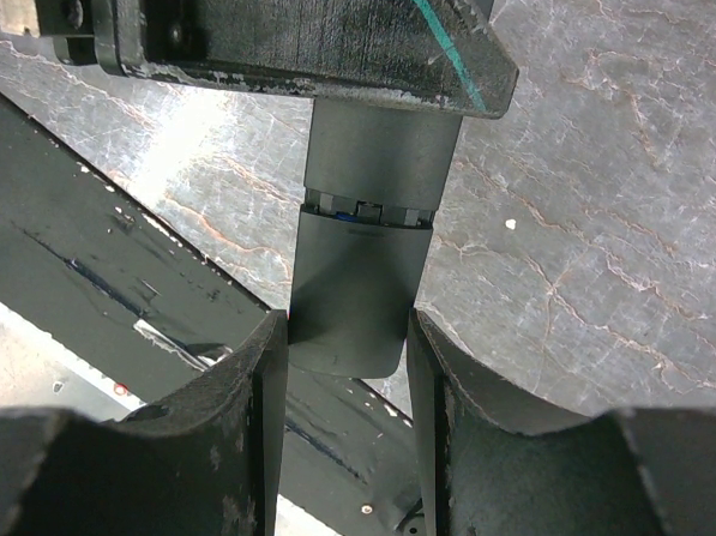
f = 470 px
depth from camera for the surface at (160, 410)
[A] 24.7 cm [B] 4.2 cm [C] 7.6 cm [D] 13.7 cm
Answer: C
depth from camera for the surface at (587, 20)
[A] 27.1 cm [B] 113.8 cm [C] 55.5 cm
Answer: A
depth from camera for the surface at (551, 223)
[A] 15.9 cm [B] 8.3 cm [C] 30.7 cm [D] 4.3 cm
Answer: C
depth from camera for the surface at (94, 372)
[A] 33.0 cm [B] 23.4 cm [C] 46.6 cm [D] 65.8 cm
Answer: A
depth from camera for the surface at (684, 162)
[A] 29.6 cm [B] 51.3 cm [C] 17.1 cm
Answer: A
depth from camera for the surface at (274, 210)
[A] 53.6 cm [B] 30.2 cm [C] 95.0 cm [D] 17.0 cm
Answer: B
